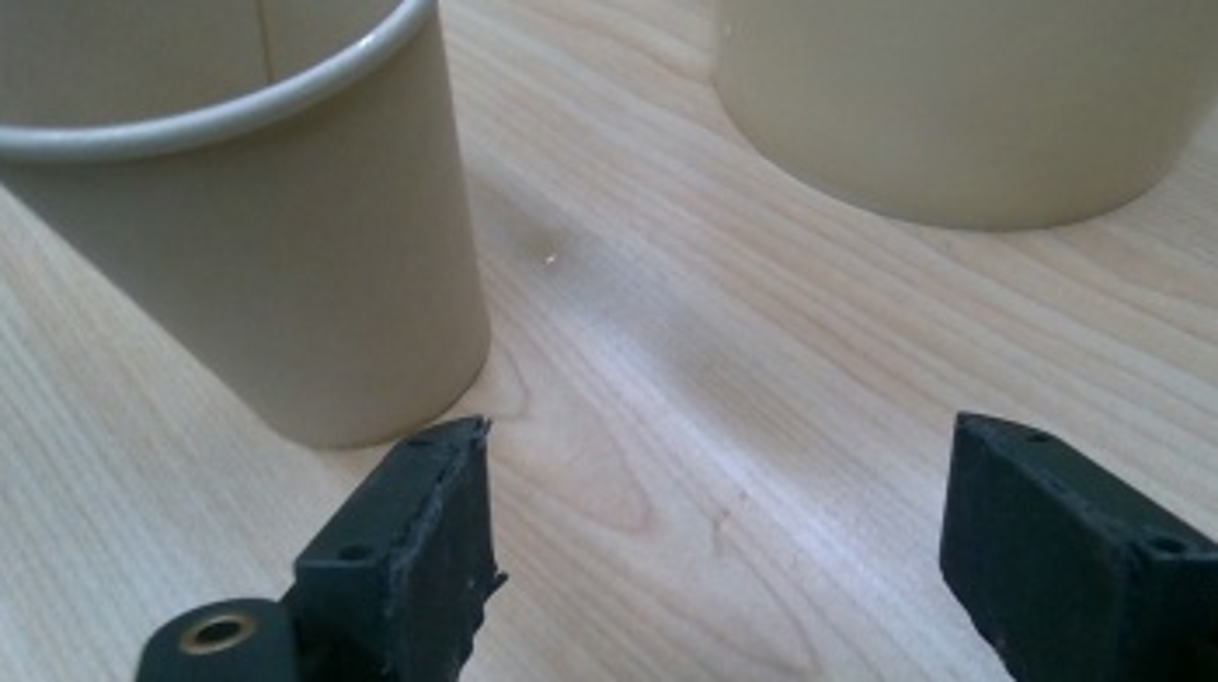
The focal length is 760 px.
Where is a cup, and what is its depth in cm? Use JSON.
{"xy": [976, 109], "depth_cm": 16.0}
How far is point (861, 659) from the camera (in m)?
0.131
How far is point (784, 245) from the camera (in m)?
0.185
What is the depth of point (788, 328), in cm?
17.1
